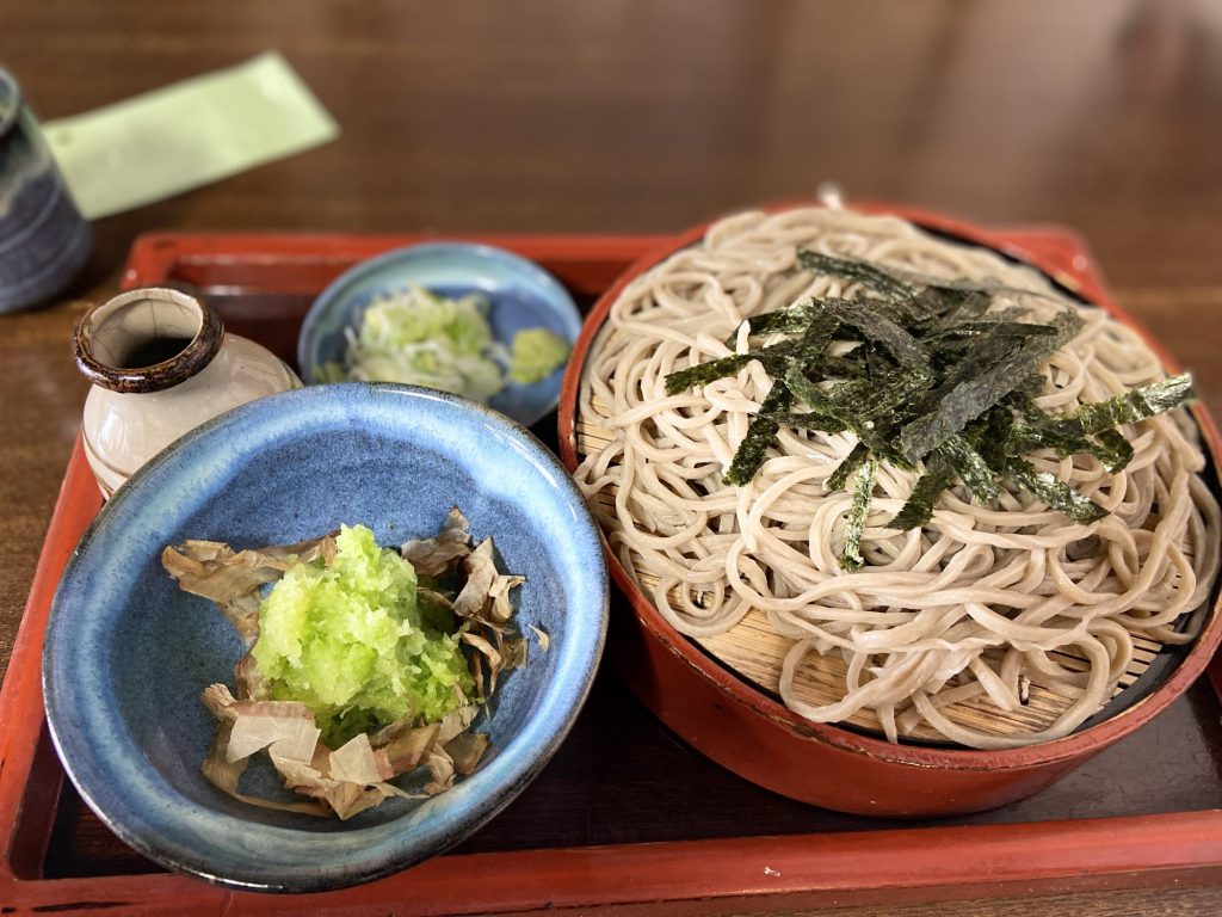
What is the distance between the ceramic soy sauce bottle located at [160, 375] and the blue ceramic bowl located at [190, 644], measured point to point? Measure in centimeters.
They're about 7.5 centimeters apart.
Could you estimate how far the ceramic soy sauce bottle is from the camera? Measure in centimeters.
33.6 centimeters, roughly.
distance from camera to the green grated radish mound? Measure in centimeters.
About 33.1 centimeters from the camera.
Which is closer to where the photo was taken from, pixel [22, 559] or the blue ceramic bowl located at [190, 644]?
The blue ceramic bowl located at [190, 644] is nearer the lens.
